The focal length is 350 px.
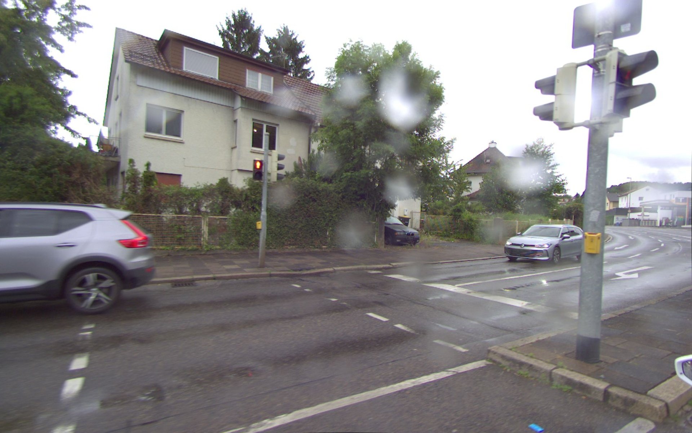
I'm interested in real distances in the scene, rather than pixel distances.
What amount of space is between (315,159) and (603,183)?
1523cm

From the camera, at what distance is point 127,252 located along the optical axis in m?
5.60

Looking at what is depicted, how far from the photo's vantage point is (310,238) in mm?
13652

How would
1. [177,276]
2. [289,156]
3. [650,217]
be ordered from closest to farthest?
1. [177,276]
2. [289,156]
3. [650,217]

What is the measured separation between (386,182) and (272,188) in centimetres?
440

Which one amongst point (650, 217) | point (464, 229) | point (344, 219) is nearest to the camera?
point (344, 219)

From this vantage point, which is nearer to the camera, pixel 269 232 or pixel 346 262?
pixel 346 262

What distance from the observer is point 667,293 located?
271 inches

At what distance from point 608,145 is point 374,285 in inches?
481

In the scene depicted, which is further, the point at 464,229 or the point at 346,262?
the point at 464,229

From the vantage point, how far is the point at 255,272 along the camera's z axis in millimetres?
9180

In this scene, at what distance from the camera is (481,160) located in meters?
45.0

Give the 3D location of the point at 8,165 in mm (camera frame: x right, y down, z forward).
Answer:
(-9248, -1390, 9649)

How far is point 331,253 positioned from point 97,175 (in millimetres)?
7718

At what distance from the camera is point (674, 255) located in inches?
621

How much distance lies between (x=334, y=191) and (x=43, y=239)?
9863mm

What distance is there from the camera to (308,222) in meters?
13.6

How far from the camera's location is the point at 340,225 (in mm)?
14336

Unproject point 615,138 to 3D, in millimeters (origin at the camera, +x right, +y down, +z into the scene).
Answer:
(2601, -757, 3460)

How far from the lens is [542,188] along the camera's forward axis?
1214 inches

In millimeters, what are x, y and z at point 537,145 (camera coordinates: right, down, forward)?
(17209, -6404, 32277)

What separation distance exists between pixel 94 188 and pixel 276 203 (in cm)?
547
